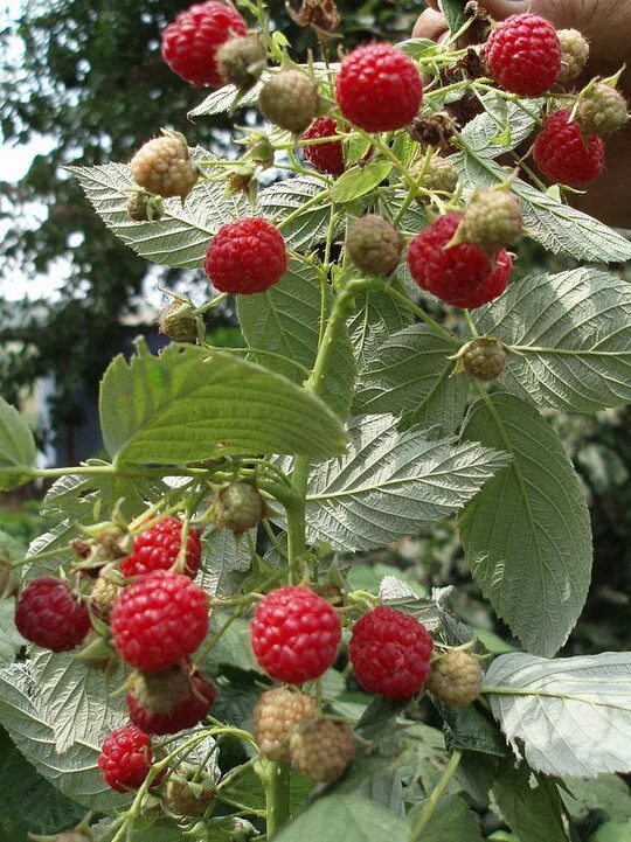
<question>Measured side to side, is the green leaf at (527,526) larger than 7.6 centimeters? Yes or no?</question>
<answer>No</answer>
<question>Measured side to side, is the ripe red raspberry at (159,620) larger than 4 centimeters? Yes or no?</question>
<answer>No</answer>
<question>Identify whichever of the ripe red raspberry at (159,620) and the green leaf at (527,526) lies farther from the camera. Reply in plain English.</question>
<answer>The green leaf is further away.</answer>
